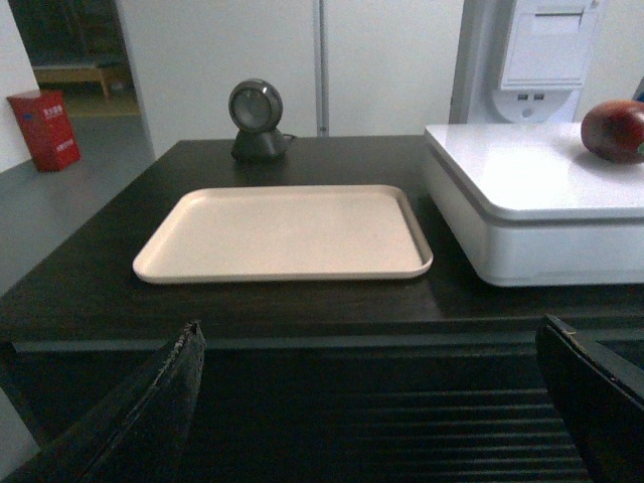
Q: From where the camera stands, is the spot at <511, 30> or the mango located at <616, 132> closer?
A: The mango located at <616, 132> is nearer.
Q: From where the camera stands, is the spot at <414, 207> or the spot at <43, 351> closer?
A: The spot at <43, 351> is nearer.
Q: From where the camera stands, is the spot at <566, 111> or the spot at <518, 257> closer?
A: The spot at <518, 257> is nearer.
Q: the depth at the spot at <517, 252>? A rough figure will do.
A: Depth: 34 centimeters.
